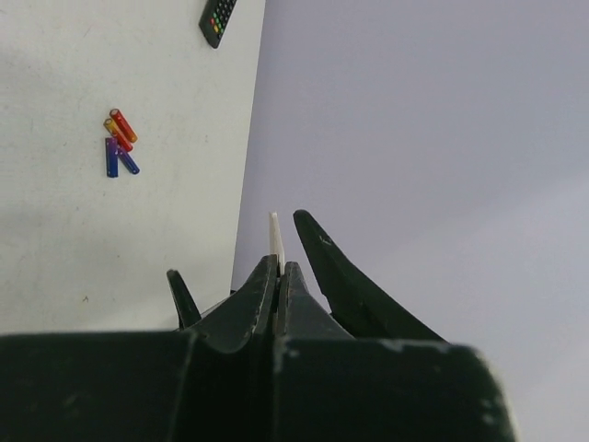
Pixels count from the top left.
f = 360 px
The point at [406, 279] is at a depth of 29.1 in.
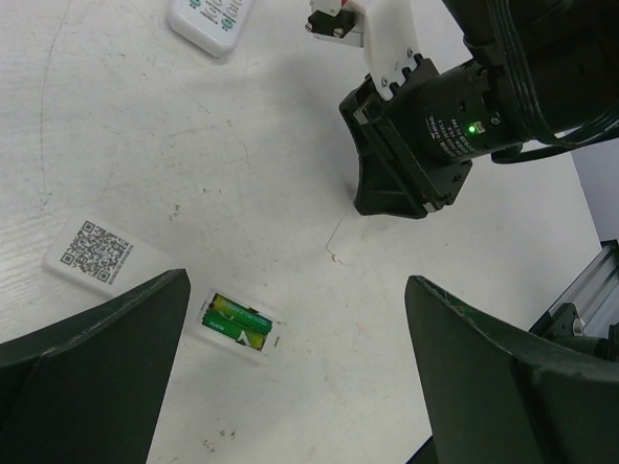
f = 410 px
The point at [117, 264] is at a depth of 9.6 in.
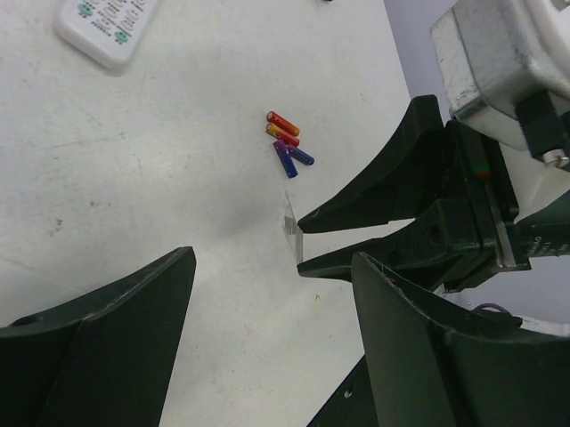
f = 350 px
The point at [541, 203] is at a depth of 5.0 in.
